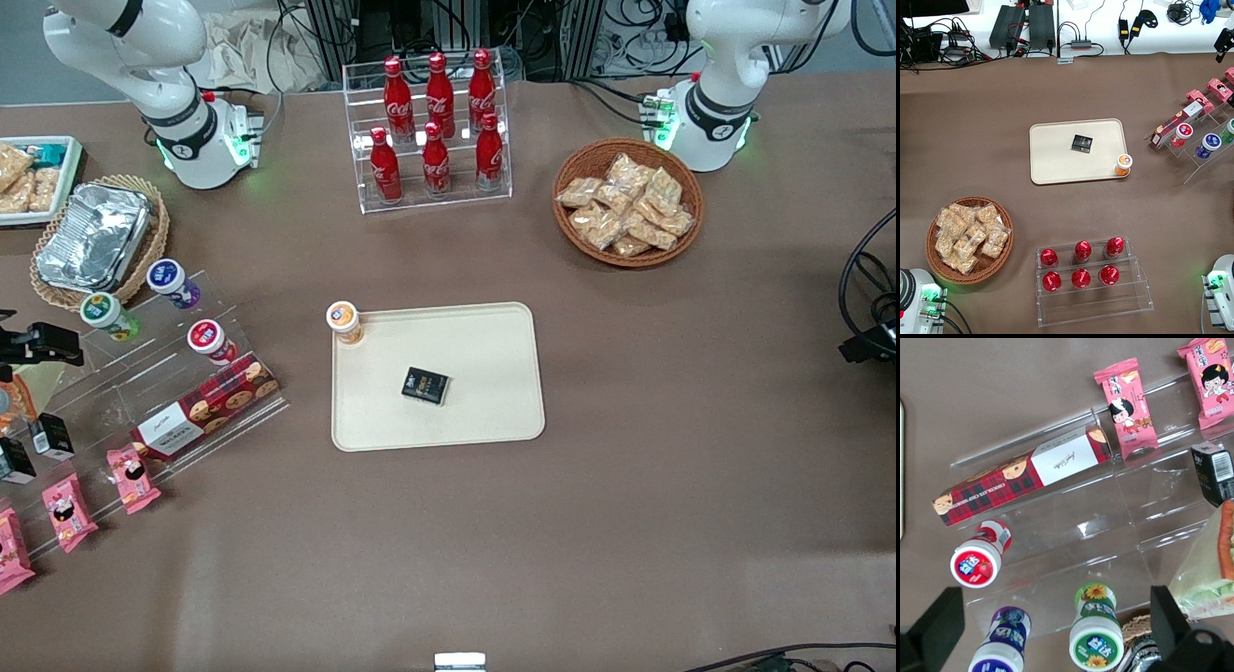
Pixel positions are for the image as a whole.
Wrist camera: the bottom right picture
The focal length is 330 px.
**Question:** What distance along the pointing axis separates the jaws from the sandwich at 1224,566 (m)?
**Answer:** Roughly 0.127 m.

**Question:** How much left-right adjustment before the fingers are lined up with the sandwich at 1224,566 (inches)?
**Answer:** Around 5.4 in right.

